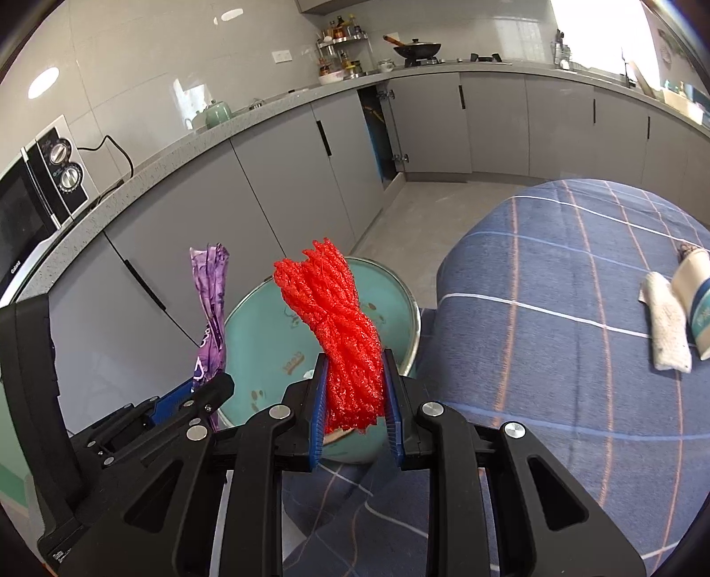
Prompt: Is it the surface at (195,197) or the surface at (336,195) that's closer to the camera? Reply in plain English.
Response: The surface at (195,197) is in front.

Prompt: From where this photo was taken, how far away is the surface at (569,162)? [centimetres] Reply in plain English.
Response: About 110.5 cm.

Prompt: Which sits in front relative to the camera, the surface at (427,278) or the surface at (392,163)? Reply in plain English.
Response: The surface at (427,278) sits closer.

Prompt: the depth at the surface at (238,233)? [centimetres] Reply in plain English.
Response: Somewhere near 68.2 cm.

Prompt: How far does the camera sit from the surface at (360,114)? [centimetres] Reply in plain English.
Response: That's 110.1 cm.

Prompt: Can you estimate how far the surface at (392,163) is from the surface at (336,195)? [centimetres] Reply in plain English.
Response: Approximately 90.2 cm.

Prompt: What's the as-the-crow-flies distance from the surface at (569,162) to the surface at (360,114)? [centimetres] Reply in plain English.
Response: Just about 126.0 cm.

